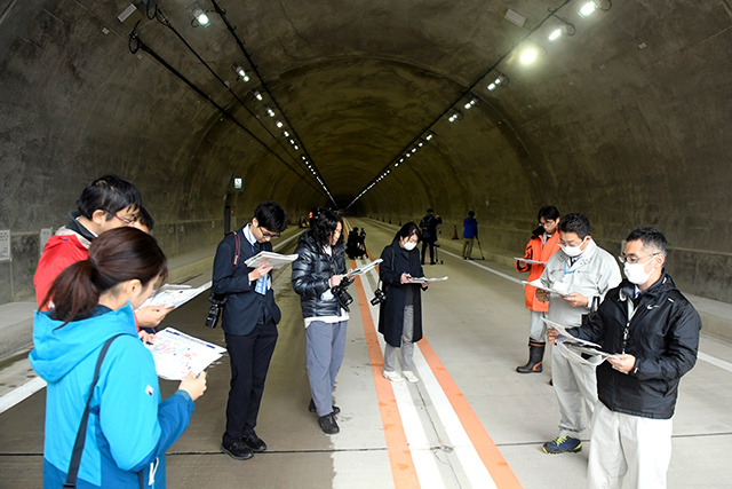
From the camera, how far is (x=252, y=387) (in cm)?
392

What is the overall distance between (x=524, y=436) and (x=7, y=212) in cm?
858

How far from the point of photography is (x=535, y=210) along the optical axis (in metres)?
17.5

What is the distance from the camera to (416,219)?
129 ft

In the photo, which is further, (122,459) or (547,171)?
(547,171)

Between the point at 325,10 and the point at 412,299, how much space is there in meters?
8.40

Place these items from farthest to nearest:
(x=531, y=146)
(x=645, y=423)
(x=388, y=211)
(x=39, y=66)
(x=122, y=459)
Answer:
(x=388, y=211)
(x=531, y=146)
(x=39, y=66)
(x=645, y=423)
(x=122, y=459)

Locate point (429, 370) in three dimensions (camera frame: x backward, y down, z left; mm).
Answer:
(-5930, 1525, -769)

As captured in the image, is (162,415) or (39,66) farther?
(39,66)

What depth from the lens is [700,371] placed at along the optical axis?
611 cm

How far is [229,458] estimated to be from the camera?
3844 millimetres

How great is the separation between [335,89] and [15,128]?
12.1m

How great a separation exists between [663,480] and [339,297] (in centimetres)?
261

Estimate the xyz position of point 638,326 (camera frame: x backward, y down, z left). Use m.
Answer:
(-2.83, 0.48, -1.58)

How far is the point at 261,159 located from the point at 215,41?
13.8m

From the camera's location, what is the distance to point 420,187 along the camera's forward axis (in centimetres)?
3394

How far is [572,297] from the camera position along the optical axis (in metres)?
4.13

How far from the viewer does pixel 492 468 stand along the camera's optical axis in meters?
3.70

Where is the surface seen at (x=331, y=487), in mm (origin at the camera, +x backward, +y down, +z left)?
(-3459, 1714, 247)

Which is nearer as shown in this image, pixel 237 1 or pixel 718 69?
pixel 718 69

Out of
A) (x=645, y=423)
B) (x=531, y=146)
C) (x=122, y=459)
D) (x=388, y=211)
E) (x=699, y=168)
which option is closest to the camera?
(x=122, y=459)

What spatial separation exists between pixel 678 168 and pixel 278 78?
36.4 ft

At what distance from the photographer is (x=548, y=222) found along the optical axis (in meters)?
5.60
